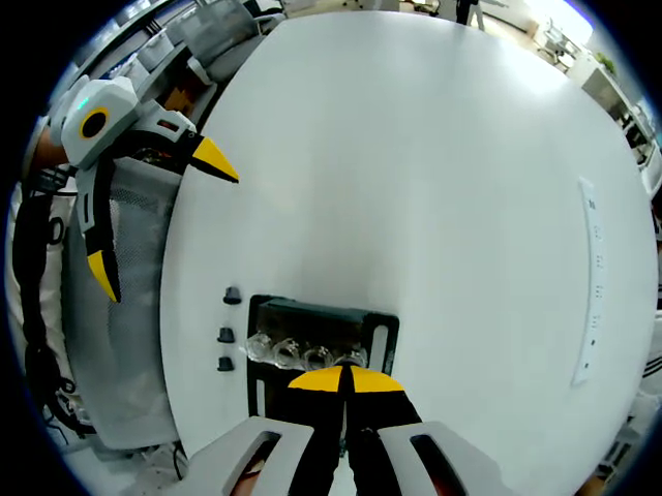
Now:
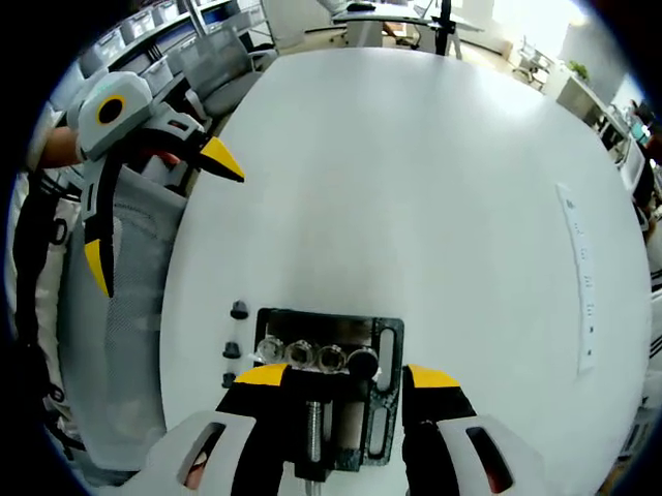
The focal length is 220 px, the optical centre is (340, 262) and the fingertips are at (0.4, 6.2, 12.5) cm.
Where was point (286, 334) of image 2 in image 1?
[273, 330]
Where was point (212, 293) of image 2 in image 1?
[207, 276]
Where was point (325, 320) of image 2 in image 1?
[313, 319]
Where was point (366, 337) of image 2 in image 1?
[355, 338]
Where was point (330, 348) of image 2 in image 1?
[316, 352]
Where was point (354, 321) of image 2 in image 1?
[344, 321]
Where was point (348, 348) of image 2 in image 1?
[335, 350]
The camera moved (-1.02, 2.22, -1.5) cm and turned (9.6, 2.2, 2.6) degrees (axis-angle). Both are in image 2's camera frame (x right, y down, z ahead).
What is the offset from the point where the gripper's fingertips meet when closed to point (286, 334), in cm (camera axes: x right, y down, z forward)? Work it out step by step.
Match in image 1: (273, 330)
Lens distortion: small
Corrected for the turn = (273, 330) rotated by (-9.6, -2.2, -2.6) degrees = (263, 378)
Disparity in y = 378 - 334 = 44 px
Pixels from centre = 378 - 262 = 116 px
Depth = (focal length * move down - pixels from centre * move ahead) / disparity = (220 * 2.22 - 116 * (-1.5)) / 44 = (488.4 - (-174)) / 44 = 662.4 / 44 = 15.1 cm
Right of the camera: about -4.0 cm
Down from the camera: about 5.2 cm
Offset = (right, down, depth) - fingertips = (-4.0, 5.2, 15.1) - (0.4, 6.2, 12.5) = (-4.4, -1.0, 2.6) cm
Between the fingers? no
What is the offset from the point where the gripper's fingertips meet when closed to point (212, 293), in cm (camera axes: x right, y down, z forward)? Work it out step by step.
Match in image 1: (207, 276)
Lens distortion: significant, but it mostly cancels in the depth
Corrected for the turn = (207, 276) rotated by (-9.6, -2.2, -2.6) degrees = (193, 321)
Disparity in y = 321 - 293 = 28 px
Pixels from centre = 321 - 262 = 59 px
Depth = (focal length * move down - pixels from centre * move ahead) / disparity = (220 * 2.22 - 59 * (-1.5)) / 28 = (488.4 - (-88.5)) / 28 = 576.9 / 28 = 20.6 cm
Right of the camera: about -13.8 cm
Down from the camera: about 3.4 cm
Offset = (right, down, depth) - fingertips = (-13.8, 3.4, 20.6) - (0.4, 6.2, 12.5) = (-14.2, -2.8, 8.1) cm
Between the fingers? no
